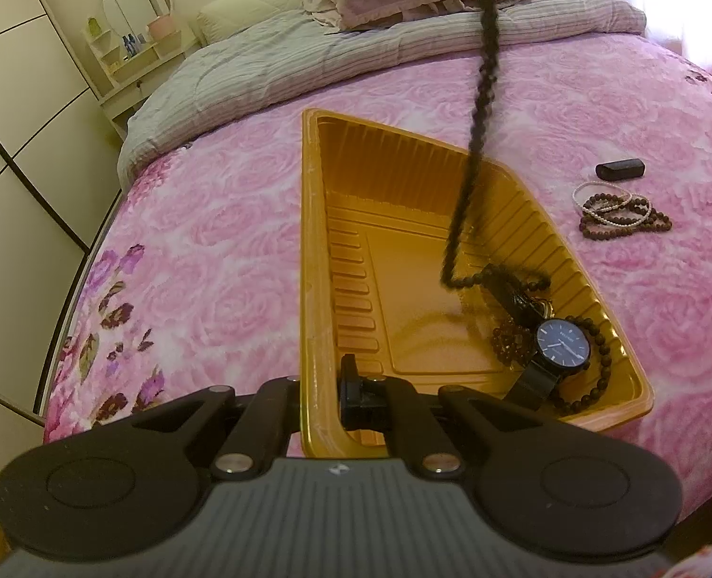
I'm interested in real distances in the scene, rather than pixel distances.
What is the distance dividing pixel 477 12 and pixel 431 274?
2.323 feet

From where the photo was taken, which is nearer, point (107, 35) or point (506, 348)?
point (506, 348)

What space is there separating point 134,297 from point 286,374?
26.1 cm

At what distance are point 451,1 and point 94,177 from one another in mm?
1783

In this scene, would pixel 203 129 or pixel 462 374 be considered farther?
pixel 203 129

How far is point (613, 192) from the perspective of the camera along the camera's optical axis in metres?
0.308

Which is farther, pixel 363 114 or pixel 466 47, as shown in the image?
pixel 466 47

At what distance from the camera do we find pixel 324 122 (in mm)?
252

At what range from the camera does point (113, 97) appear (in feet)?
4.335

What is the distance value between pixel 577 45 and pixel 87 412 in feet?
3.743

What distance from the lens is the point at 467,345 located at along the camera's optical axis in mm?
224

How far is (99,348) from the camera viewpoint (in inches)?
13.78

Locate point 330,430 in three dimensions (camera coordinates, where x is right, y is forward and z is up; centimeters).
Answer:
(-0.7, 9.4, -4.0)

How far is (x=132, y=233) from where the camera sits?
495 millimetres

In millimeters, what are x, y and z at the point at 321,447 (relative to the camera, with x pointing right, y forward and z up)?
(-9, 91, -44)

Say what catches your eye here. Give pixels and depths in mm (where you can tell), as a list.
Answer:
- long dark bead necklace (482,99)
- gold plastic tray (319,240): 148 mm
- striped grey quilt (328,56): 587 mm
- small dark box (618,168): 307 mm

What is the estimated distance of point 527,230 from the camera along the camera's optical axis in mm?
261

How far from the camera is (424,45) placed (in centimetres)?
58.6
